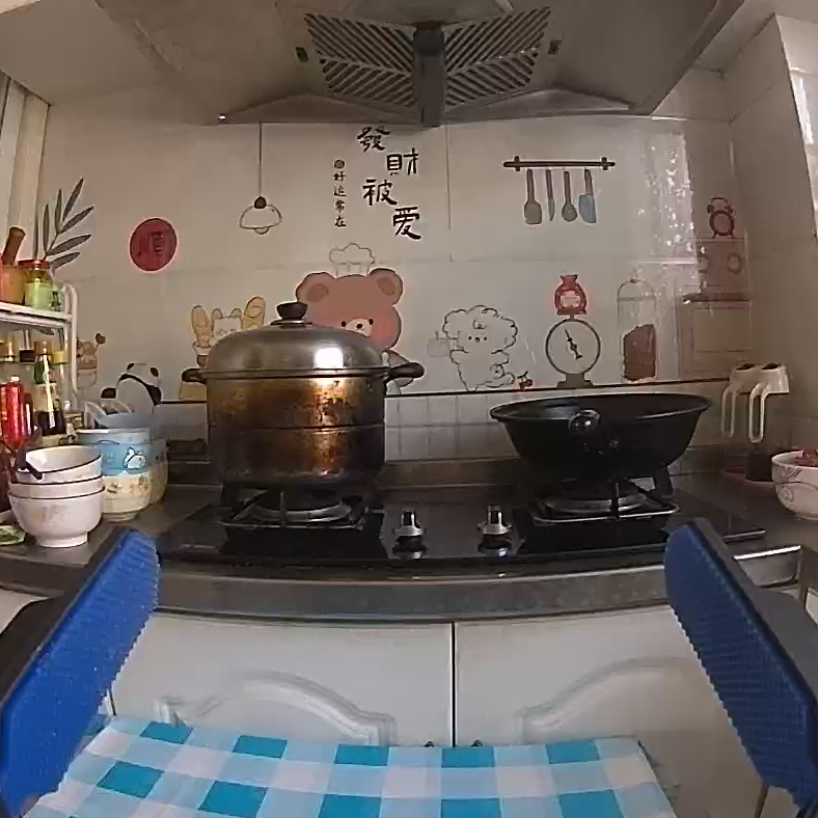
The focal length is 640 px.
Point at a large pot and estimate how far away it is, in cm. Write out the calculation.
Location: (294, 392)
Opposite edges: (206, 364), (383, 456)
Size in pixels = √((383 - 206)² + (456 - 364)²) = 199 px
Real size ≈ 26.8 cm
Depth = focal length × real size / size in pixels = 640 × 26.8 / 199 = 86.2 cm
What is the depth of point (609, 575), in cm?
59.1
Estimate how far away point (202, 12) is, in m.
0.780
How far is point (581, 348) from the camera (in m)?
1.145
